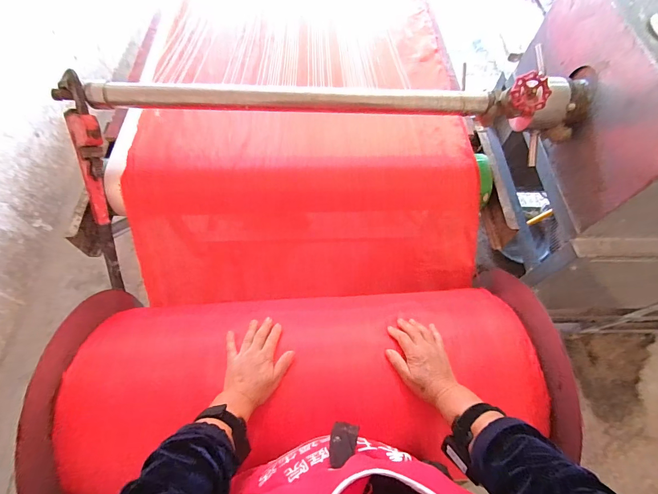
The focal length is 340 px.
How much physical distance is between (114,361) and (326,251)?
1.656 feet

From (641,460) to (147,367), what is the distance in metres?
2.036

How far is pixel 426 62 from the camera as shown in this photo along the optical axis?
103.6cm

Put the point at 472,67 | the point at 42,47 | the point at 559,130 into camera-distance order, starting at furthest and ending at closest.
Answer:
1. the point at 472,67
2. the point at 42,47
3. the point at 559,130

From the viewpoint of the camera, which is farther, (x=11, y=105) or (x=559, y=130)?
(x=11, y=105)

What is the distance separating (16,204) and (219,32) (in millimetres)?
1103

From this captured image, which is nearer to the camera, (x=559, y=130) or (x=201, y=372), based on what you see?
(x=201, y=372)

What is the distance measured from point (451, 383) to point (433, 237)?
15.32 inches

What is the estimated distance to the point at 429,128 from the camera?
90.4 cm

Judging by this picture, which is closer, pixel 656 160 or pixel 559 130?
pixel 656 160

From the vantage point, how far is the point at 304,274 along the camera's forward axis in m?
0.891

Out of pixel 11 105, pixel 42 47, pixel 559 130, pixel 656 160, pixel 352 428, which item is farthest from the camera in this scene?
pixel 42 47

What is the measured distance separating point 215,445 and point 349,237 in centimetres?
57.0

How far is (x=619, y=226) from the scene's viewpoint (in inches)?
28.19

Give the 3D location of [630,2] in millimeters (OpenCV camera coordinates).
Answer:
(607, -491, 688)

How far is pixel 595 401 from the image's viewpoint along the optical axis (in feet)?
4.713

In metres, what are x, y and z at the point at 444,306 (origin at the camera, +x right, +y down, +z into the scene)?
(0.235, 0.120, 0.696)

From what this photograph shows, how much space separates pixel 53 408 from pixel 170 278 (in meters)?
0.382

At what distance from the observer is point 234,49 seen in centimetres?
98.3

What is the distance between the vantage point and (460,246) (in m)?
0.818

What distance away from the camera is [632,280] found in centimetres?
132.3

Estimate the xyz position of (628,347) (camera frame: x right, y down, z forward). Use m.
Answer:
(1.264, 0.422, 1.444)

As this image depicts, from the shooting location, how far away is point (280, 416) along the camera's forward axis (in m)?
0.563
